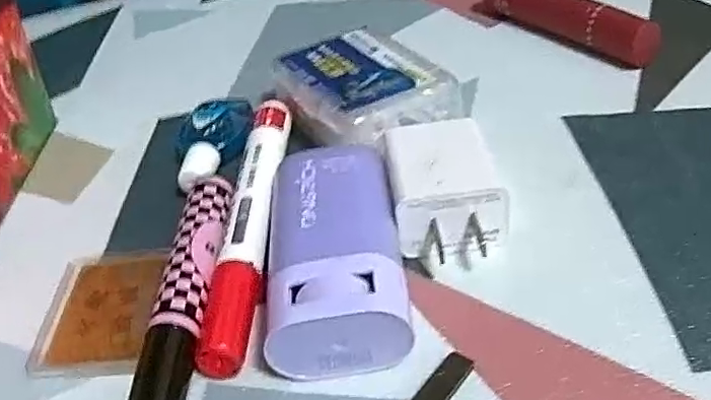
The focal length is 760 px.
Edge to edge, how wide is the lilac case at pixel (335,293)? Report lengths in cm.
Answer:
3.9cm
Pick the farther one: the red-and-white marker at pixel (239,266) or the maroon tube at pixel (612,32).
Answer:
The maroon tube
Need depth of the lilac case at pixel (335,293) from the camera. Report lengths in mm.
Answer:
212mm
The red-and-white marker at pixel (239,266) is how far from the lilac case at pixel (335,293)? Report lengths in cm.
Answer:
4.2cm
